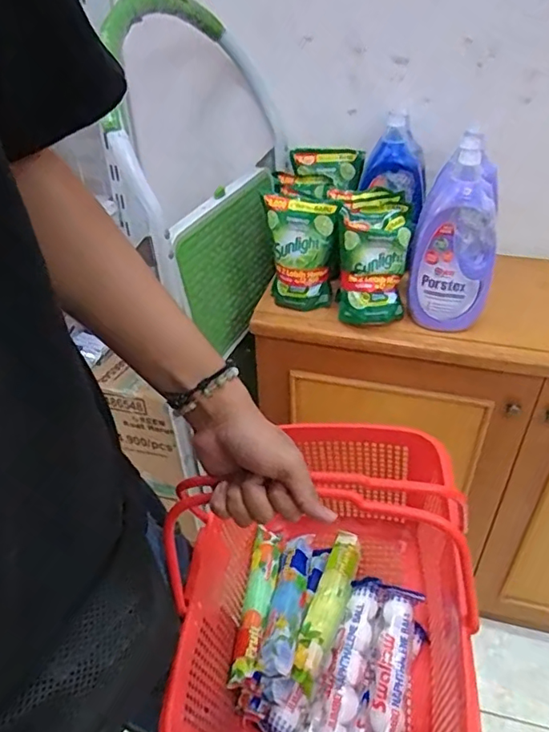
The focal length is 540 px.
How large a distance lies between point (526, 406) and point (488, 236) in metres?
0.303

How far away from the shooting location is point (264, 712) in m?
0.652

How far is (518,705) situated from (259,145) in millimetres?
1376

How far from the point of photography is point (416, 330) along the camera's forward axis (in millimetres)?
911

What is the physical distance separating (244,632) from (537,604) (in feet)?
2.950

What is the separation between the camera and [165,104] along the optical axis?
47.31 inches

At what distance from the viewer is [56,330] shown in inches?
12.35

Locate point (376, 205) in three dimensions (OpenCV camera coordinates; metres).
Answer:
(0.164, -0.257, 0.871)

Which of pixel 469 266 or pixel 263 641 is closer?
pixel 263 641

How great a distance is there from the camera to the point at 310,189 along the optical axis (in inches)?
37.77

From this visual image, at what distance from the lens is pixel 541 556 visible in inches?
45.93

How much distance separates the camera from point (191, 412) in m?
0.476

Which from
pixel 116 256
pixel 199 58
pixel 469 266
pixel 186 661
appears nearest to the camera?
pixel 116 256

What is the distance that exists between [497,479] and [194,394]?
835 millimetres

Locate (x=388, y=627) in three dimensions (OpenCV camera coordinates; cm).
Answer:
(14.2, 32.6, 66.8)

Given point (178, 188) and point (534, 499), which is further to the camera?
point (178, 188)

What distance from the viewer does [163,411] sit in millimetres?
1059

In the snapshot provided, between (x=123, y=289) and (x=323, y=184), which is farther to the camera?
(x=323, y=184)

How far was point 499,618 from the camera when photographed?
4.338 ft

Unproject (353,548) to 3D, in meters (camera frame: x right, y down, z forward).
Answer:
(0.113, 0.259, 0.765)

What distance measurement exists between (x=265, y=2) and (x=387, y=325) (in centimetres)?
66.1

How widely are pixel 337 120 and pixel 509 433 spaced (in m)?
0.693

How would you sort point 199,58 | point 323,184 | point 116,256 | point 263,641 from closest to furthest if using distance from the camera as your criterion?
point 116,256 < point 263,641 < point 323,184 < point 199,58
